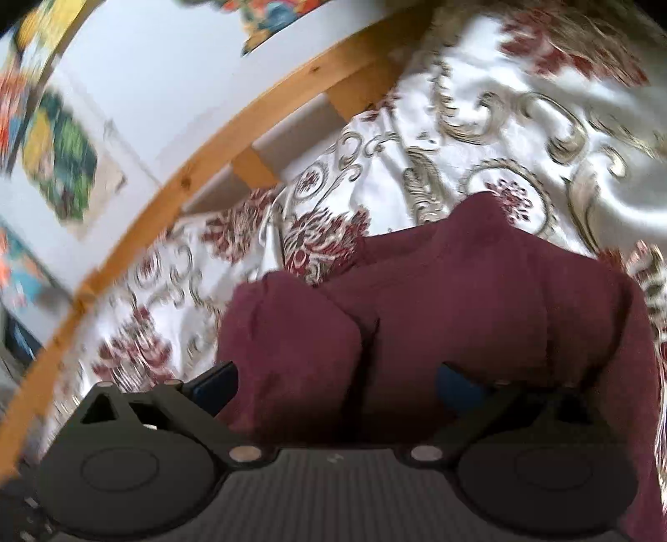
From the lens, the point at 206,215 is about 20.0in away.
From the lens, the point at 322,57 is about 14.1in away.
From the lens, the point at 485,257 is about 5.9in away.
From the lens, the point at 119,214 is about 22.0in away.
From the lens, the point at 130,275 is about 18.7in away.
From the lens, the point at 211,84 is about 16.7in away.
